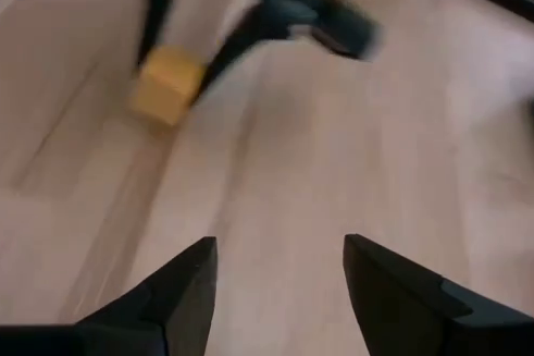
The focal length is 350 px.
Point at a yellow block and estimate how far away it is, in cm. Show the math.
Location: (171, 75)
Opposite edges: (154, 118), (181, 50)
Apparent span = sqrt((181 - 154)^2 + (118 - 50)^2) = 73 px
Actual span: about 4.3 cm
Distance from the camera = focal length * actual span / apparent span = 350 * 4.3 / 73 = 20.6 cm
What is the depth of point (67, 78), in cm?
23.1
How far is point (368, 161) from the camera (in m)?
0.28
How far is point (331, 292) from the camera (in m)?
0.22
